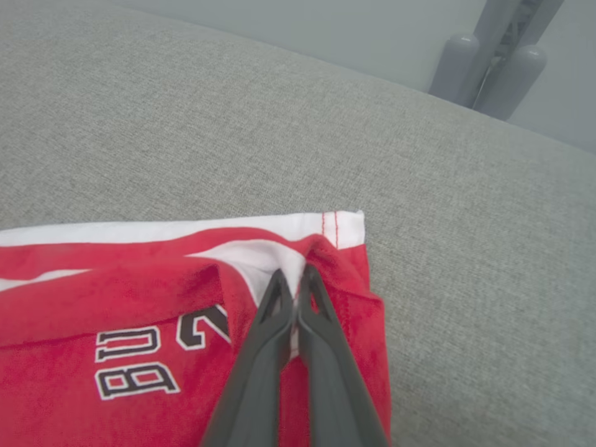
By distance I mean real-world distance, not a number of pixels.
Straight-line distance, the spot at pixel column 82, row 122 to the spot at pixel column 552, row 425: 28.4 cm.
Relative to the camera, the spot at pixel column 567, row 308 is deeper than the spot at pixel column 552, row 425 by 2.1 cm.
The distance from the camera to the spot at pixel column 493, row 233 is 14.5 cm.
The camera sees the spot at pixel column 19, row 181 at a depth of 17.3 cm.
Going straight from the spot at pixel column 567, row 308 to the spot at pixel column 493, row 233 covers 4.3 cm.
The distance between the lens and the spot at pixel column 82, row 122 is 19.4 cm.
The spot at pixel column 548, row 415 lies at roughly 10.7 cm from the camera.
